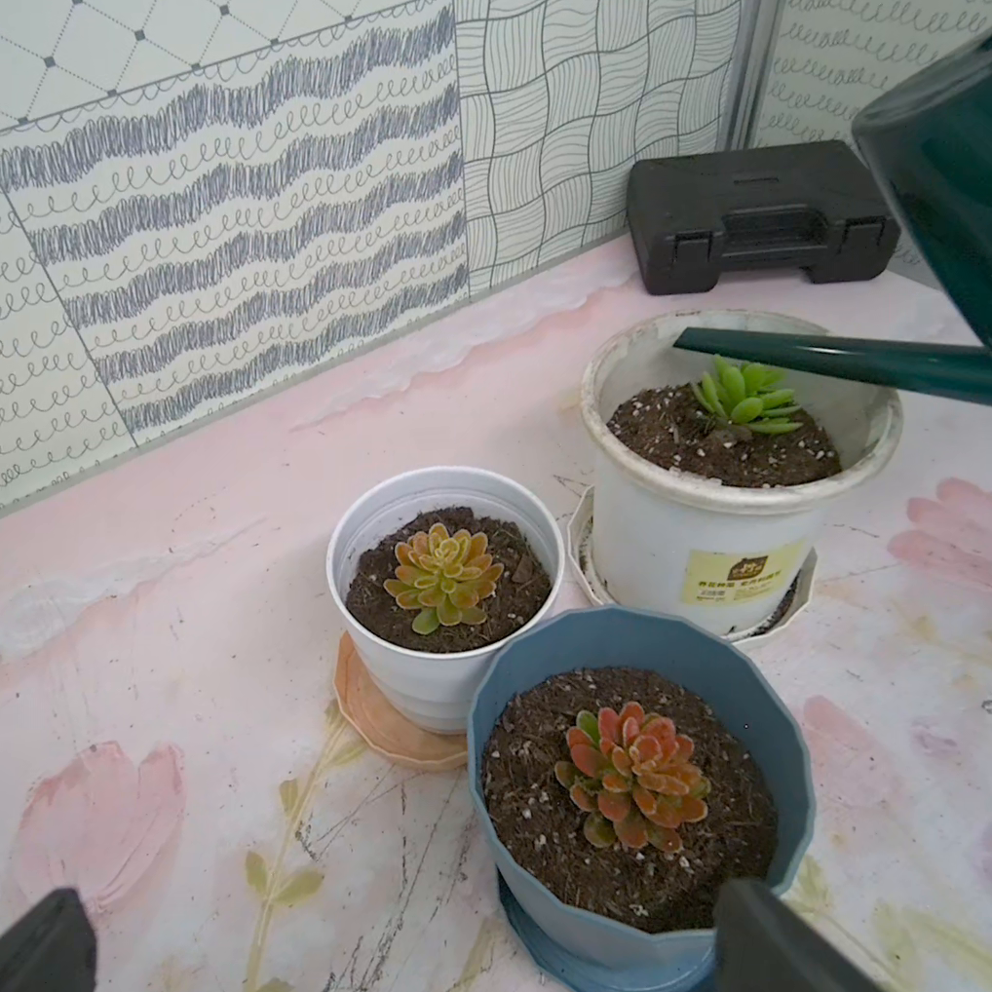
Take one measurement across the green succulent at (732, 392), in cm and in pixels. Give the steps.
True span ≈ 6.8 cm
Endpoints: (692, 385), (798, 405)
Span in pixels = √((798 - 692)² + (405 - 385)²) = 108 px
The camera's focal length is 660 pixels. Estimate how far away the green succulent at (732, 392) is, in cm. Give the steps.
Depth = focal length × true span / span in pixels = 660 × 6.8 / 108 = 41.6 cm
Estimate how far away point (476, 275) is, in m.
0.768
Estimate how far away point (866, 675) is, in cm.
41.3
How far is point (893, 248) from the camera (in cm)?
63.9
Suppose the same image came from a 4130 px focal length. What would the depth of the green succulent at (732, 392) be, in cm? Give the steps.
Depth = focal length × true span / span in pixels = 4130 × 6.8 / 108 = 260.0 cm
